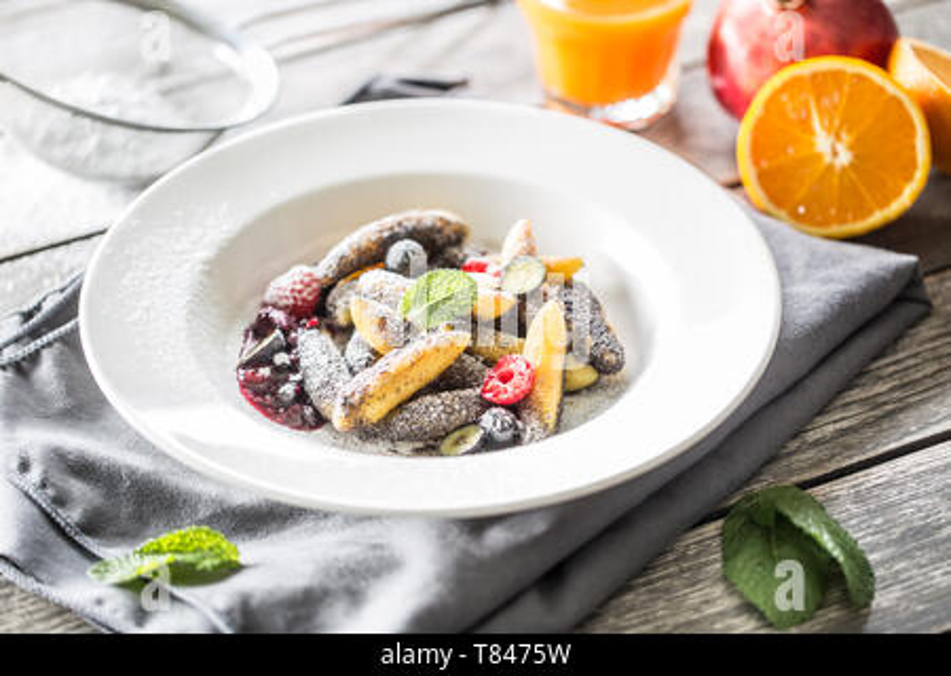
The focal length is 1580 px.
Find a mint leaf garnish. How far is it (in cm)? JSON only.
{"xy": [791, 554], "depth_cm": 52.0}
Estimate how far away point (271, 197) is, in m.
0.650
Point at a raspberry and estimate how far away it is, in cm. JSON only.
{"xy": [294, 292], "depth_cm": 60.8}
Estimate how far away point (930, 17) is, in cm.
81.0
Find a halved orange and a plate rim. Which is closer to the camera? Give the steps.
Halved orange: at (833, 146), depth ≈ 66.4 cm
Plate rim: at (377, 510), depth ≈ 50.1 cm
Comparison: 50.1 < 66.4
Closer to the camera: plate rim
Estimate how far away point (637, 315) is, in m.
0.620
